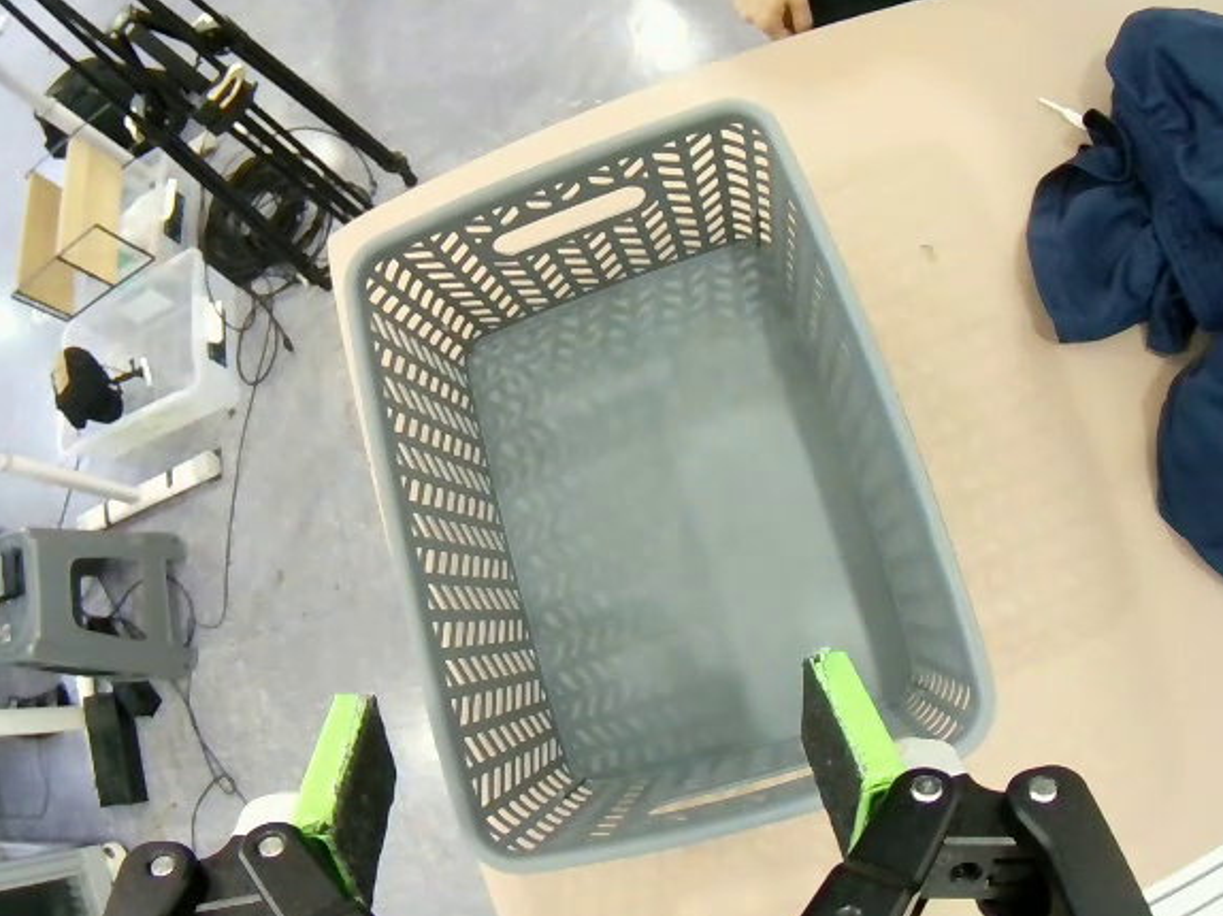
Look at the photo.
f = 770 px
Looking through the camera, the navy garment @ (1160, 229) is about 348 mm away.
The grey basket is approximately 221 mm in width.
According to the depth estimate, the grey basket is 432 mm from the camera.
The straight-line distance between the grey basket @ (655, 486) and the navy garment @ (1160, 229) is 337 mm.
